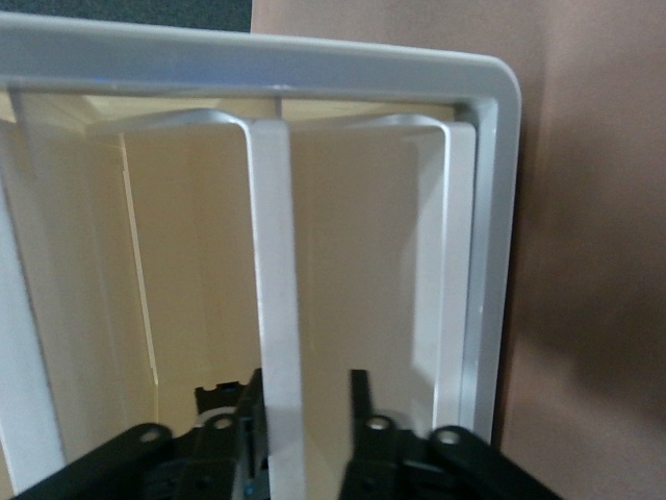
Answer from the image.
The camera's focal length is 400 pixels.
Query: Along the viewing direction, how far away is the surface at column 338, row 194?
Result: Seen from the camera, the surface at column 338, row 194 lies at a depth of 23.3 cm.
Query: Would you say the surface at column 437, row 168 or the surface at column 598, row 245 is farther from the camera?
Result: Checking the surface at column 437, row 168 against the surface at column 598, row 245, the farther from the camera turns out to be the surface at column 437, row 168.
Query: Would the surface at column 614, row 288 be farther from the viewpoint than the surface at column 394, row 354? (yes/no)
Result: No
